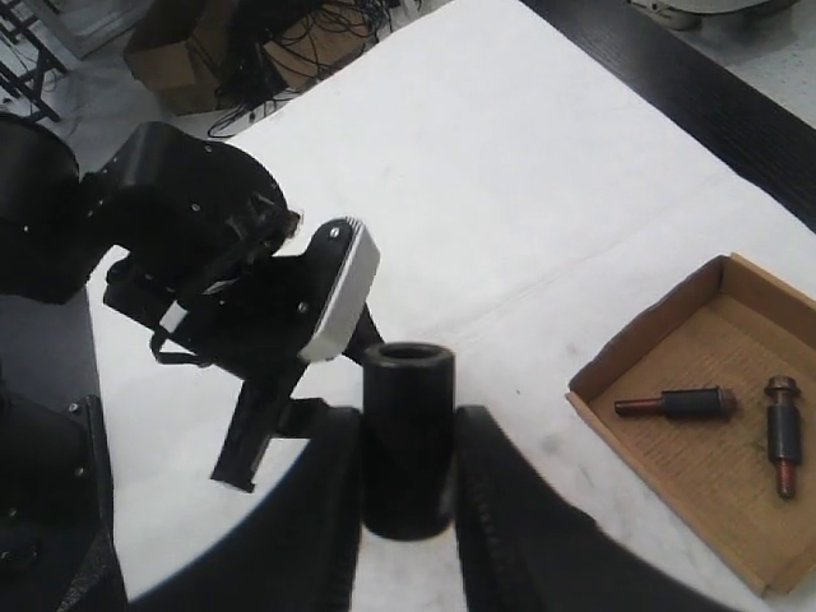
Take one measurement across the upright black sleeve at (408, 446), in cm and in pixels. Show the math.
Physical size ≈ 3.5 cm
Endpoints: (408, 342), (408, 539)
Size in pixels = 539 - 342 = 197 px
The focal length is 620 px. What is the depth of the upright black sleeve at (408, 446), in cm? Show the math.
Distance = focal length × physical size / size in pixels = 620 × 3.5 / 197 = 11.0 cm
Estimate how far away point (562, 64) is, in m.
0.65
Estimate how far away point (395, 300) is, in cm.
56.2
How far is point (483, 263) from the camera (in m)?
0.55
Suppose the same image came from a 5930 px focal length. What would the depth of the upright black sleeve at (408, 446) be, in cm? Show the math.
Distance = focal length × physical size / size in pixels = 5930 × 3.5 / 197 = 105.4 cm
